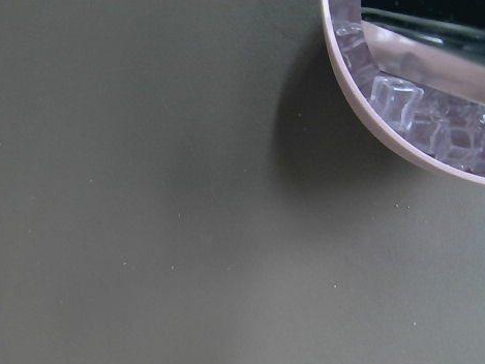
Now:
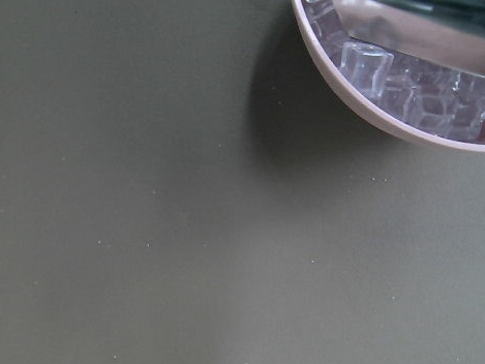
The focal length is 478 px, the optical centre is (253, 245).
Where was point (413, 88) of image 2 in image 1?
[440, 121]
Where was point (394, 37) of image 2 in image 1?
[425, 73]
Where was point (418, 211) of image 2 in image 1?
[440, 238]
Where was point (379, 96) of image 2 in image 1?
[407, 129]
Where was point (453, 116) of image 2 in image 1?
[481, 149]
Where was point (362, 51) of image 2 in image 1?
[393, 86]
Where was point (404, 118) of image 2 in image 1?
[431, 150]
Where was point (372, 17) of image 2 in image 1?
[404, 52]
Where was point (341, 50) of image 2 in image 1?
[371, 82]
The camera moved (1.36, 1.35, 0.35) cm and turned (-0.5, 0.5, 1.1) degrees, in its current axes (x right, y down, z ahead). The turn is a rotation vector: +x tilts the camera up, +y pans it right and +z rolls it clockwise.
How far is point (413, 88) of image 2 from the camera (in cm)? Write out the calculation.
Match in image 1: (440, 121)
Lens distortion: small
Without the rotation = (440, 121) rotated by (0.5, -0.5, -1.1) degrees = (433, 113)
Shift in y = 113 − 88 = 25 px
Pixels from centre = 113 − 245 = -132 px
Depth = (focal length × move down − pixels from centre × move ahead) ÷ shift = (478 × 1.35 − (-132) × 0.35) ÷ 25 = (645.3 − (-46.2)) ÷ 25 = 691.5 ÷ 25 = 27.7 cm
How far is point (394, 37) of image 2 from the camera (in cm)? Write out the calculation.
Match in image 1: (425, 73)
Lens distortion: small
Without the rotation = (425, 73) rotated by (0.5, -0.5, -1.1) degrees = (417, 66)
Shift in y = 66 − 37 = 29 px
Pixels from centre = 66 − 245 = -179 px
Depth = (focal length × move down − pixels from centre × move ahead) ÷ shift = (478 × 1.35 − (-179) × 0.35) ÷ 29 = (645.3 − (-62.65)) ÷ 29 = 707.95 ÷ 29 = 24.4 cm
